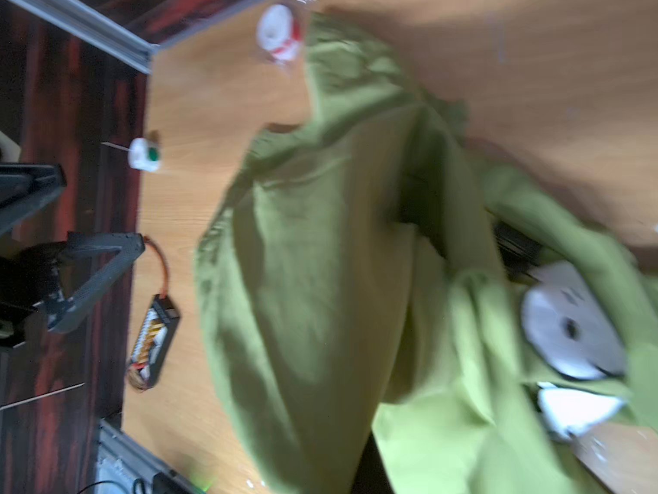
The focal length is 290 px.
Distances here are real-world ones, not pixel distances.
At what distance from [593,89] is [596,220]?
10.2cm

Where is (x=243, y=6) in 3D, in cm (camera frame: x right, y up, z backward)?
(-13.7, 36.0, -46.2)

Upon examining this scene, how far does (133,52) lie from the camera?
0.62 meters

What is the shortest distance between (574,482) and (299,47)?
0.50 metres

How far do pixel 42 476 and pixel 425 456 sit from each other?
72.6cm

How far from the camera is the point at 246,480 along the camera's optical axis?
41.6cm

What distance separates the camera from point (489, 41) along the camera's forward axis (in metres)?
0.27

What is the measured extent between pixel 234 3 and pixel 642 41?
21.01 inches

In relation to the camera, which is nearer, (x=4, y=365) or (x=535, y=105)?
(x=535, y=105)

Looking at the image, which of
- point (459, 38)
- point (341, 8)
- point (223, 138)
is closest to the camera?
point (459, 38)

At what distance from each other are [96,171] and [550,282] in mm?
761

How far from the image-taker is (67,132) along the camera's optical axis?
1.838 feet

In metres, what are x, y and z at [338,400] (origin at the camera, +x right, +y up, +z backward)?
(0.003, -0.042, -0.086)

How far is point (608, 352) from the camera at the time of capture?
18.6 centimetres

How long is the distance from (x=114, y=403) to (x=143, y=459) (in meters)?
0.17

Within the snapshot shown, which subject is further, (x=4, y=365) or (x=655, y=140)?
(x=4, y=365)

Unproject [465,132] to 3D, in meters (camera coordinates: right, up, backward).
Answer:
(0.135, 0.105, -0.278)

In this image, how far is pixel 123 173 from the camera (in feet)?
2.10

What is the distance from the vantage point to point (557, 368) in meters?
0.18

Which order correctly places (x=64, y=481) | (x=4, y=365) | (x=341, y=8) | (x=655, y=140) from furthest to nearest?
1. (x=64, y=481)
2. (x=4, y=365)
3. (x=341, y=8)
4. (x=655, y=140)

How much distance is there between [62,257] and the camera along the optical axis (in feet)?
0.73

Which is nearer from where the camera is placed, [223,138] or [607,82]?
[607,82]

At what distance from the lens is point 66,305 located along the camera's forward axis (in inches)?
8.09
